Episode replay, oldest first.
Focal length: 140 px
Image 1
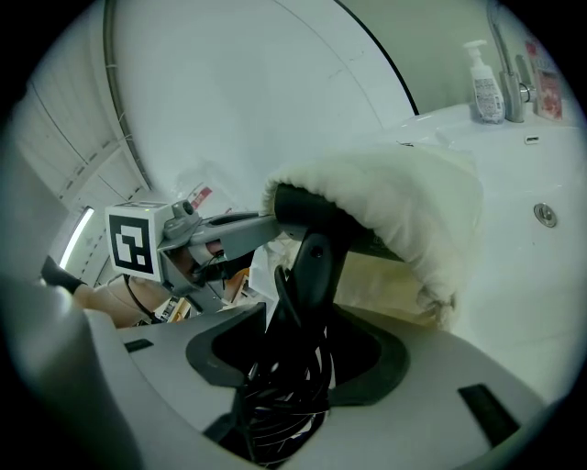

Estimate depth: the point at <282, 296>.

86 millimetres

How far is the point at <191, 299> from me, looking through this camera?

140 millimetres

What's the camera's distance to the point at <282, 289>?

89 millimetres

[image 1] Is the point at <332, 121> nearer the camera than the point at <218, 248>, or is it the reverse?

The point at <218, 248>

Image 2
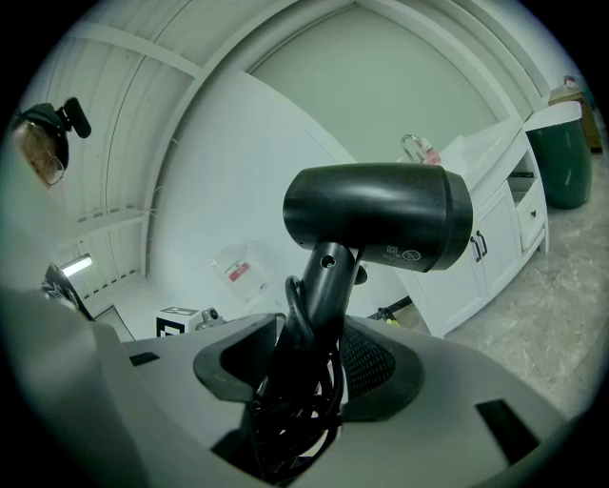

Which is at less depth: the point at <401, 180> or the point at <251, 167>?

The point at <401, 180>

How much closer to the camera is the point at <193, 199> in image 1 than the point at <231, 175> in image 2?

199 millimetres

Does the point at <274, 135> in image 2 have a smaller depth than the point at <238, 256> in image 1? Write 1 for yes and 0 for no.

0

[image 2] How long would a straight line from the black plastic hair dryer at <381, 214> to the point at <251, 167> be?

1128 millimetres

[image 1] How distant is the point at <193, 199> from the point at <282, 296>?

1047 millimetres

